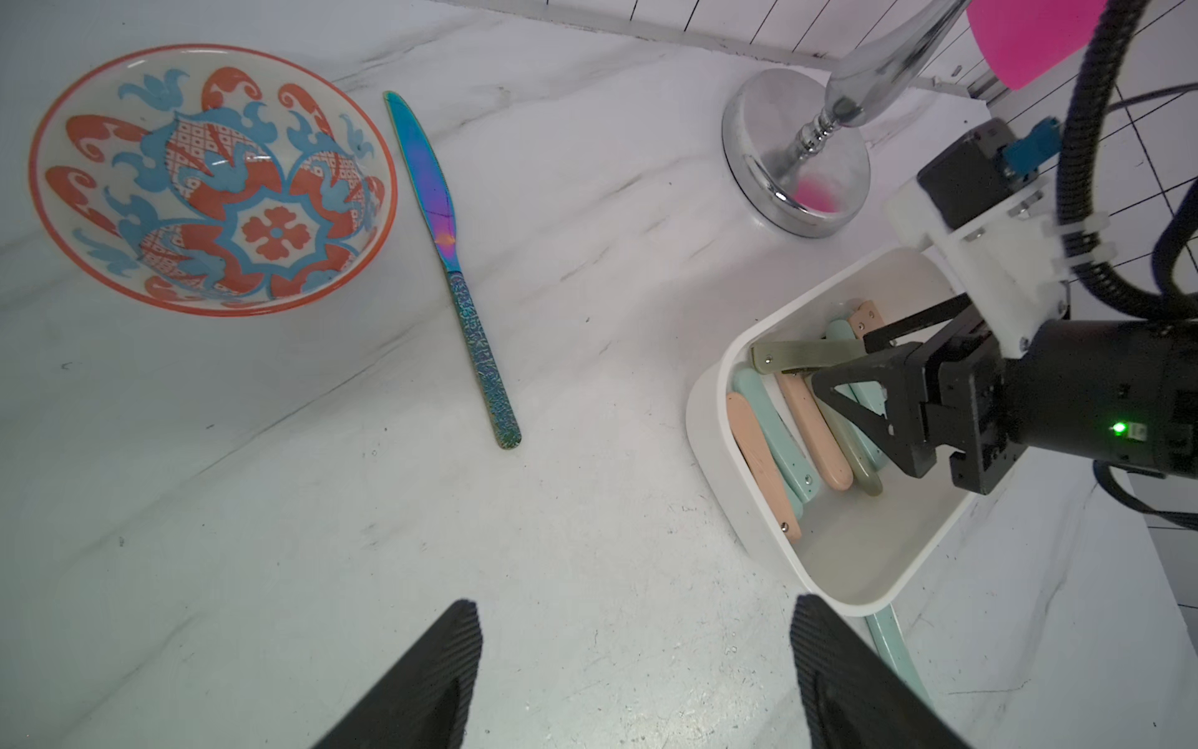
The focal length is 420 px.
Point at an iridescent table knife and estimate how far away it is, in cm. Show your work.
Pixel: (426, 175)
Opposite edges: (400, 97), (516, 446)
Size in pixels = √((516 − 400)² + (446 − 97)²) = 368 px
Real size ≈ 21.8 cm
Depth = focal length × real size / size in pixels = 420 × 21.8 / 368 = 24.9 cm
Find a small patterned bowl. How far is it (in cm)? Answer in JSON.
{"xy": [214, 180], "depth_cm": 21.1}
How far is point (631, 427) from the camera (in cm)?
27.3
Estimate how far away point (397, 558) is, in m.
0.214
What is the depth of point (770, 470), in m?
0.276
